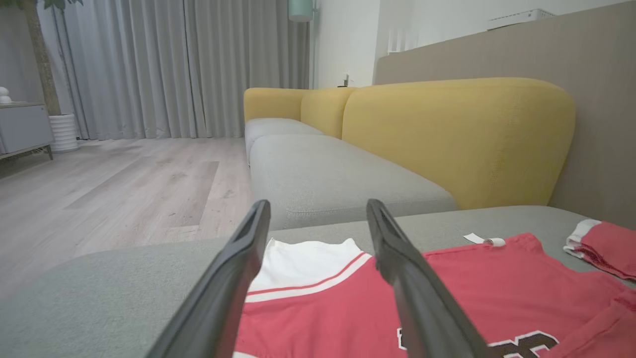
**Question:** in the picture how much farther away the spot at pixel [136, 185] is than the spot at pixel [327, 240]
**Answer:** Depth-wise, the spot at pixel [136, 185] exceeds the spot at pixel [327, 240] by 118 cm.

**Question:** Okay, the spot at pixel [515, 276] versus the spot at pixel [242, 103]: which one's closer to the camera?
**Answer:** Depth-wise, of the spot at pixel [515, 276] and the spot at pixel [242, 103], the nearer is the spot at pixel [515, 276].

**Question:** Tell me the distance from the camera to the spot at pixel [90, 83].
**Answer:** The photo places the spot at pixel [90, 83] at a depth of 274 cm.

